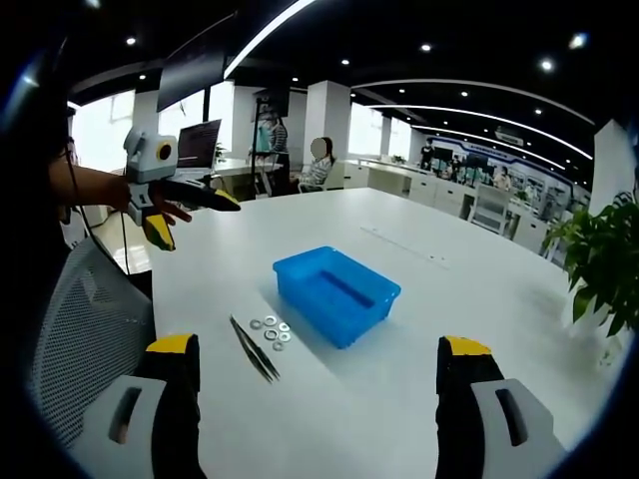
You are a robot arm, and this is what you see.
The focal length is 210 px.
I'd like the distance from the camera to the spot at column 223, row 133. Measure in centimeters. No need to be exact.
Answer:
353
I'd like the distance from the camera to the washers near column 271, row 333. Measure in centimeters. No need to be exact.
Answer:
26
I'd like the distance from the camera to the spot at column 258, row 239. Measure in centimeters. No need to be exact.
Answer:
52
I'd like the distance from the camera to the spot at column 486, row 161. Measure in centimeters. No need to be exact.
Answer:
367
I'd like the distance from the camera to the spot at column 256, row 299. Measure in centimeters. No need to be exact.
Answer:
32
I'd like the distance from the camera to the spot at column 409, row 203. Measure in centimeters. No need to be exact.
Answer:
105
